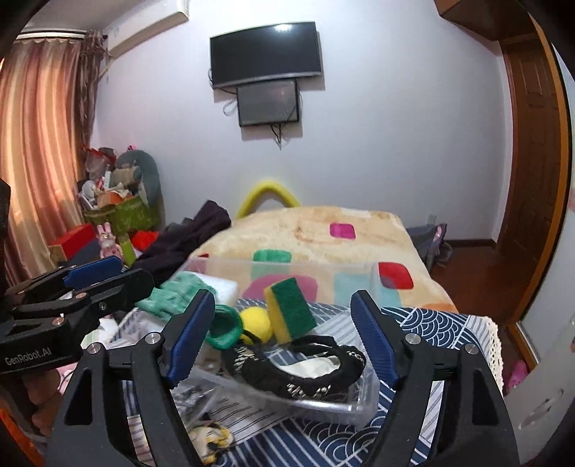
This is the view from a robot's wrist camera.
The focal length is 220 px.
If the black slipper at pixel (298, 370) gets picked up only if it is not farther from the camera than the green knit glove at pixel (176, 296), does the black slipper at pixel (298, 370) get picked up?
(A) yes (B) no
(A)
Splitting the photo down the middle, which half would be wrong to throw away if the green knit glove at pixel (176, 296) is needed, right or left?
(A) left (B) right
(A)
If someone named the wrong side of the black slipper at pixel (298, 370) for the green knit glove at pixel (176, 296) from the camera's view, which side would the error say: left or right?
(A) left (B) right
(B)
